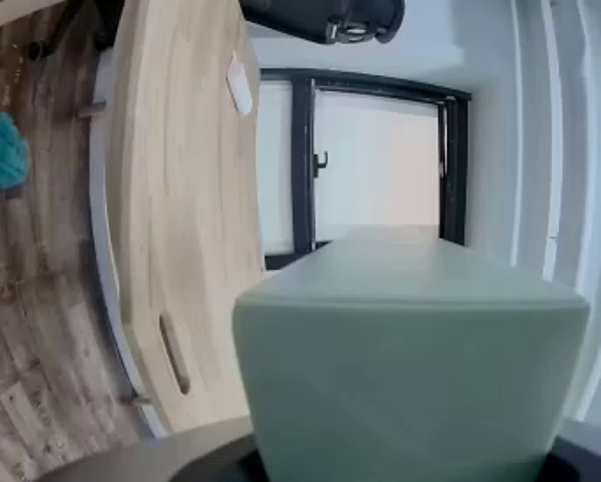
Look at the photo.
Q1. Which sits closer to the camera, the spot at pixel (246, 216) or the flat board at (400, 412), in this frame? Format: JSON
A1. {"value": "flat board at (400, 412)"}

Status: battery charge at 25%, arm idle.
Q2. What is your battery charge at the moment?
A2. My battery charge is at 25%.

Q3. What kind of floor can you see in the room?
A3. The floor is made of brownish wood-look planks.

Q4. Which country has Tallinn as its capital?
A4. Estonia

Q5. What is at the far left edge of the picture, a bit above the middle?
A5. A crumpled-looking teal item

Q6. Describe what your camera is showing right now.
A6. The view is turned on its side, with a pale green, smooth-sided object filling the lower part of the picture. Behind it are a light wood surface with a slot in it, a dark-framed window or door and pale walls. A plank floor with a teal item on it shows at the left.

